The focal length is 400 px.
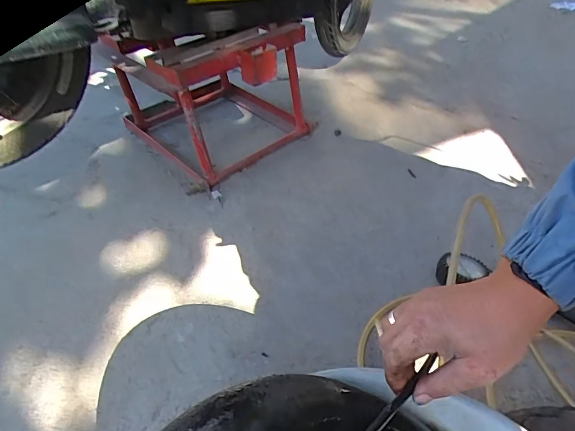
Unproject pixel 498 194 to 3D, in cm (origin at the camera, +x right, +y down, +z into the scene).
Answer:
(42.1, -4.2, 79.0)

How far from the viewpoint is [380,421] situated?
31.7 cm

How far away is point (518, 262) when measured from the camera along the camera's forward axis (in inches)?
12.38

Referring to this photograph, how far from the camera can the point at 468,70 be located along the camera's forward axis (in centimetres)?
117.6

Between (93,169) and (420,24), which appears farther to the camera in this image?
(420,24)

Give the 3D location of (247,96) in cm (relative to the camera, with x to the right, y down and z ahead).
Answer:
(-10.9, -32.2, 107.3)

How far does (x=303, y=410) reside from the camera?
289 mm

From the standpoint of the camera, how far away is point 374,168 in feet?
2.816

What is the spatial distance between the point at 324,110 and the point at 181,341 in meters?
0.703

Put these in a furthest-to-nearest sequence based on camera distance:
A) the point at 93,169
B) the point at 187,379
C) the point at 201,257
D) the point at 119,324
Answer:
the point at 93,169 → the point at 201,257 → the point at 119,324 → the point at 187,379

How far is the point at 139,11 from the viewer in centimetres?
64.0

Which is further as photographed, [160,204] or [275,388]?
[160,204]

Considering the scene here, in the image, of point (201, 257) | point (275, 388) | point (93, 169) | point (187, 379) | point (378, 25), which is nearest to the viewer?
point (275, 388)

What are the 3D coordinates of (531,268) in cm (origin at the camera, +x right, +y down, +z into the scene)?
(18.7, 4.1, 30.3)

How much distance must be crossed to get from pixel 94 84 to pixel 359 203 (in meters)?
0.949

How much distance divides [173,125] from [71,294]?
0.522m

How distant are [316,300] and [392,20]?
129.4 cm

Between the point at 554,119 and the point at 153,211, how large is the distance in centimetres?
100.1

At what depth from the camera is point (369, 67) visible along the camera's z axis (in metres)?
1.207

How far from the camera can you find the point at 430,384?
0.333 meters

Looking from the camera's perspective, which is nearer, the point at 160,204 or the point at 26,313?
the point at 26,313

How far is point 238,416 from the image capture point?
0.262 meters

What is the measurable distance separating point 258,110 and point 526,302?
83.6cm
